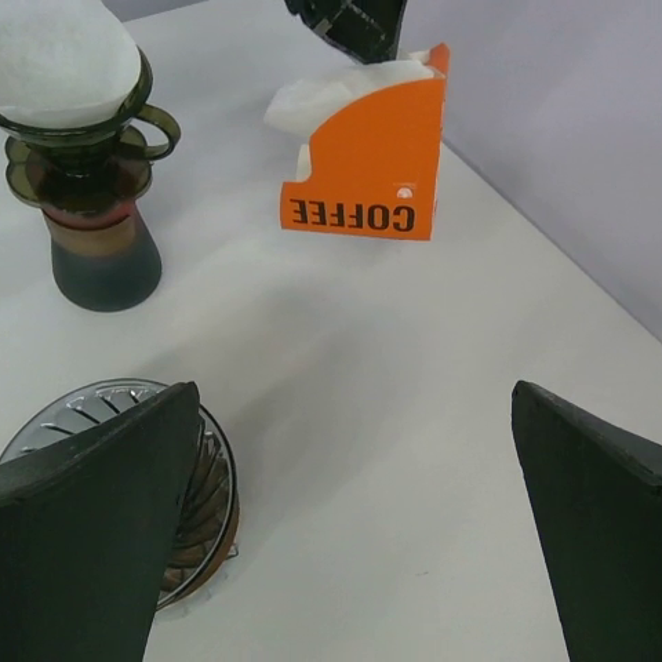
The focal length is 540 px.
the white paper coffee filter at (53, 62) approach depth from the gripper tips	237 mm
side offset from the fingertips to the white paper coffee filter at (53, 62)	left: 176 mm
